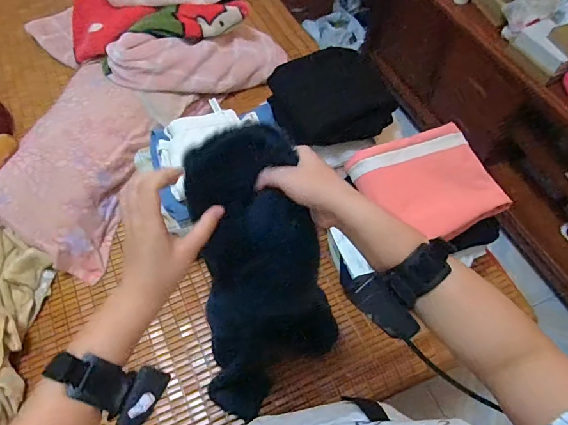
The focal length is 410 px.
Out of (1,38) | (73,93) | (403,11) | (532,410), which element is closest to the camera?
(532,410)

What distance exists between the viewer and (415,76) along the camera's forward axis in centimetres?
184.2

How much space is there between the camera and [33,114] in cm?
123.7

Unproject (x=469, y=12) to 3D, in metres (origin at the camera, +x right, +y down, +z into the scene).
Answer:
(0.604, -0.660, 1.436)

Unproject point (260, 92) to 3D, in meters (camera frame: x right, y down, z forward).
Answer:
(-0.078, -0.368, 1.279)

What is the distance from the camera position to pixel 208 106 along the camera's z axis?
1231 mm

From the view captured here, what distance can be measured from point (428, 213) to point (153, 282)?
0.593m

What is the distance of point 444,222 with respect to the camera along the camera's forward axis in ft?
2.623

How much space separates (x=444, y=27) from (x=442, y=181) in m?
1.027

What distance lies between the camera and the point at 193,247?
0.382 metres

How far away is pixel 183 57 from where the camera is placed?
1127mm

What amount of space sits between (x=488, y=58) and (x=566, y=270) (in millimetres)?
767

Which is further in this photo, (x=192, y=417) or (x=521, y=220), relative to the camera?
(x=521, y=220)

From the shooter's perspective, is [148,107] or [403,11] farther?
[403,11]

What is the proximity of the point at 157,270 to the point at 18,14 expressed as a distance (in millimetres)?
1706

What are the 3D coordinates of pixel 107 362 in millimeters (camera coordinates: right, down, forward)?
(-154, 130, 339)

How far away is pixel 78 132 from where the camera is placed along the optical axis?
3.419ft

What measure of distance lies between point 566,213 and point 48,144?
1.592 m

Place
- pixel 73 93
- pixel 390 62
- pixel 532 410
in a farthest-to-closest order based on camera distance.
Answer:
pixel 390 62 → pixel 73 93 → pixel 532 410

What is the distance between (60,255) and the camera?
91.2 centimetres

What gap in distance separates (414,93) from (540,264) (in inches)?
34.19

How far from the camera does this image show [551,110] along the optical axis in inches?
48.58

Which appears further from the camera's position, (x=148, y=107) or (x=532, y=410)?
(x=148, y=107)
